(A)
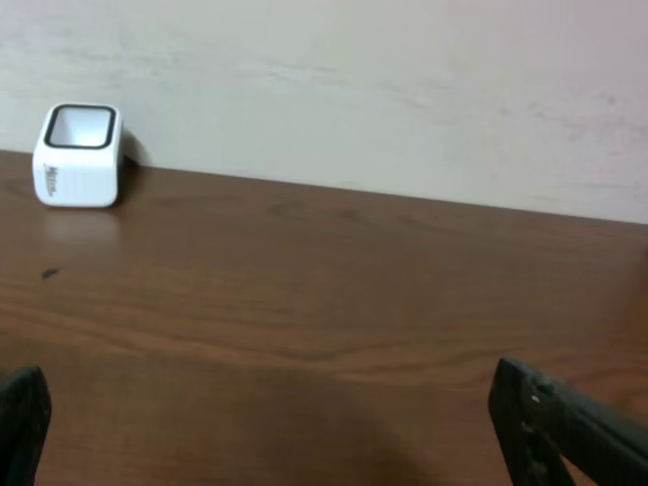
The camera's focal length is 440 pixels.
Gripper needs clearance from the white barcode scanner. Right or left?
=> right
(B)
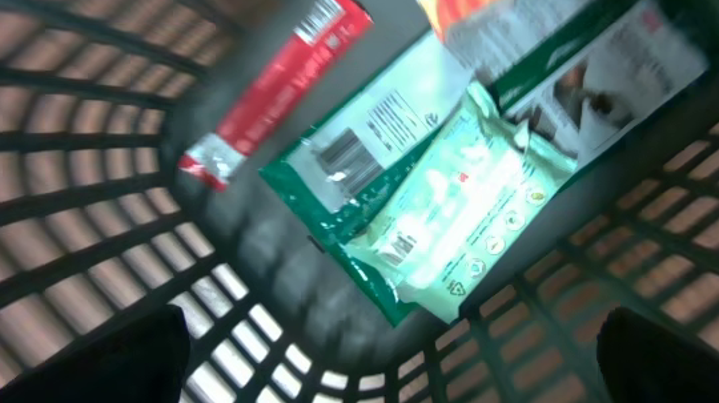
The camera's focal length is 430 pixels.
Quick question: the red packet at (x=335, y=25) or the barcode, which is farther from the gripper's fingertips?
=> red packet
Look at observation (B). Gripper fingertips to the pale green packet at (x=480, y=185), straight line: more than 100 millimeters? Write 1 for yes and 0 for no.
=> 1
